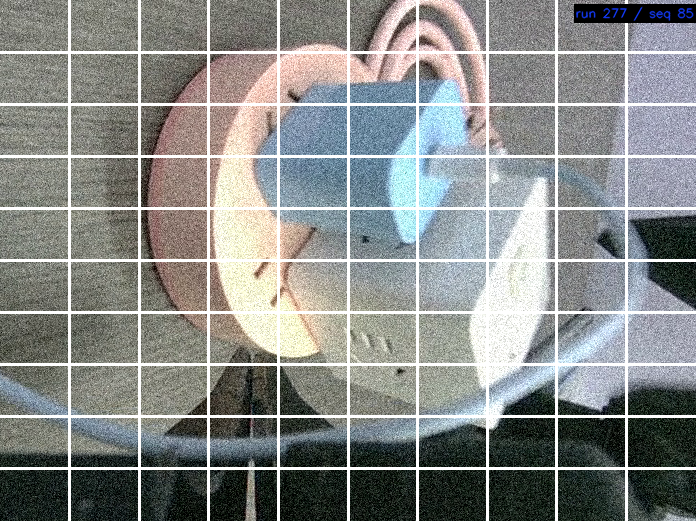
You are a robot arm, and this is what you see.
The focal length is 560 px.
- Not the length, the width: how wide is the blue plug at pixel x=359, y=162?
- 45 millimeters
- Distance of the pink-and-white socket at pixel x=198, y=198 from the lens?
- 149 millimeters
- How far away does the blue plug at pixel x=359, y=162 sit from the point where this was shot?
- 133 millimeters
